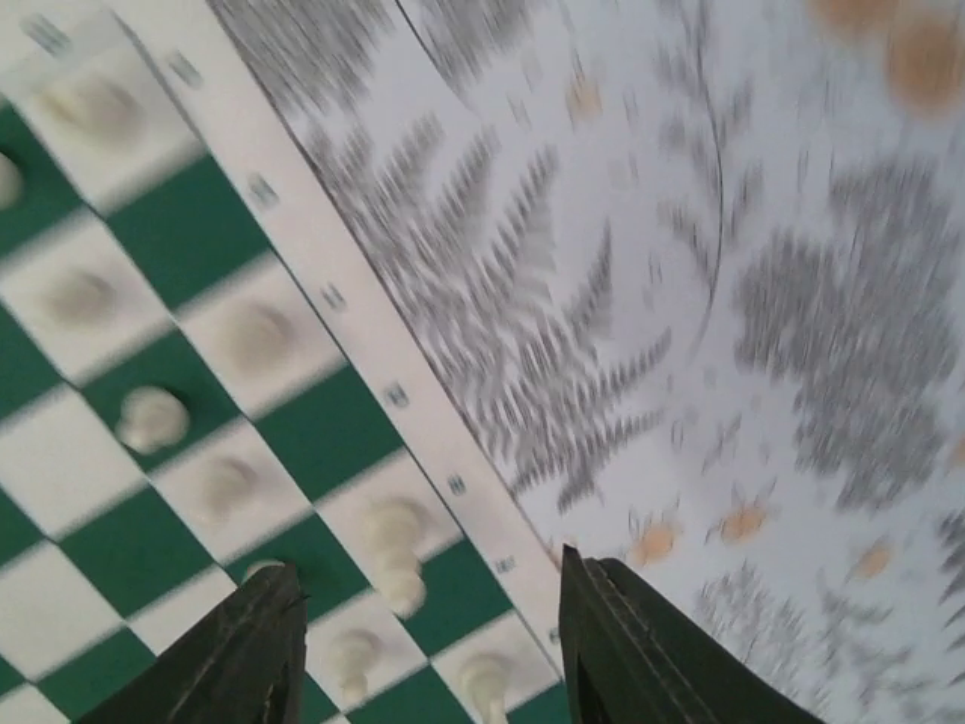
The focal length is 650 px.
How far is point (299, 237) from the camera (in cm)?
19.3
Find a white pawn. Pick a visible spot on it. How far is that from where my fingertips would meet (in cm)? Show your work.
Where the fingertips would meet: pixel (444, 598), depth ~ 9.5 cm
White pawn: pixel (150, 426), depth ~ 19.3 cm
Ahead = object depth - fingertip depth = 19.3 - 9.5 = 9.8 cm
Right of the fingertips ~ -8.6 cm
Down from the fingertips ~ -1.6 cm
Total distance = sqrt(ahead**2 + right**2 + down**2) = sqrt(9.8**2 + (-8.6)**2 + (-1.6)**2) = 13.1 cm
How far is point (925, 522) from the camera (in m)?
0.251
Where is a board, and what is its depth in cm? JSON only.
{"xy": [17, 551], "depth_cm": 20.3}
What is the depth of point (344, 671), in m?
0.230
